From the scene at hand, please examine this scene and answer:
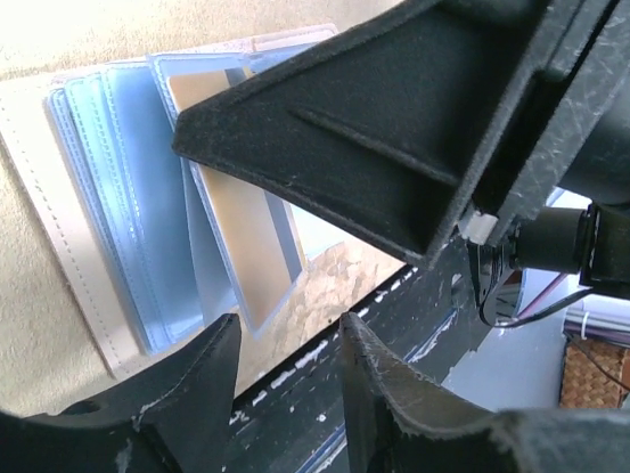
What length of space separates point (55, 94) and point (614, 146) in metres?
0.158

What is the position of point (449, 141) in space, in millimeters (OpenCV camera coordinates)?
(34, -24, 112)

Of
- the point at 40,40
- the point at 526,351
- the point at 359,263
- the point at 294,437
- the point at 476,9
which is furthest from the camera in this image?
the point at 526,351

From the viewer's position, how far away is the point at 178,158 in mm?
162

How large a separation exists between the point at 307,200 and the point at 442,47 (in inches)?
1.99

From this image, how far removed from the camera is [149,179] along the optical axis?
15.5 cm

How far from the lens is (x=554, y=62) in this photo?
92mm

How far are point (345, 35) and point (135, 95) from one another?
0.078 m

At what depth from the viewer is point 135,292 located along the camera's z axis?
0.157m

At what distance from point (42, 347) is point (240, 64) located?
118mm

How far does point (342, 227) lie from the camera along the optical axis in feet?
0.399

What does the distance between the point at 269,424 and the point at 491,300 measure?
0.270 m

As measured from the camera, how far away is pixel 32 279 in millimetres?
133

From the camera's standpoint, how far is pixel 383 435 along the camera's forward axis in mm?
62

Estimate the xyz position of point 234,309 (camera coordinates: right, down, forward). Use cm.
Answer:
(-3.4, 3.0, 18.3)

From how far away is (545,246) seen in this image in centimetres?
40.4

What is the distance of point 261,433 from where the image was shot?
0.699 ft

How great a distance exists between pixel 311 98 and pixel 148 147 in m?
0.068

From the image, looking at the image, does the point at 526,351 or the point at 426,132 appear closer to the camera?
the point at 426,132

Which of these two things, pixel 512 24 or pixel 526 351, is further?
pixel 526 351

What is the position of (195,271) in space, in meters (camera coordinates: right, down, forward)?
(-0.044, 0.013, 0.164)

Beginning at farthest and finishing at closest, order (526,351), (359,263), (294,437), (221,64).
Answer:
(526,351), (359,263), (294,437), (221,64)

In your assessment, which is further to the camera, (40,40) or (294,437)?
(294,437)
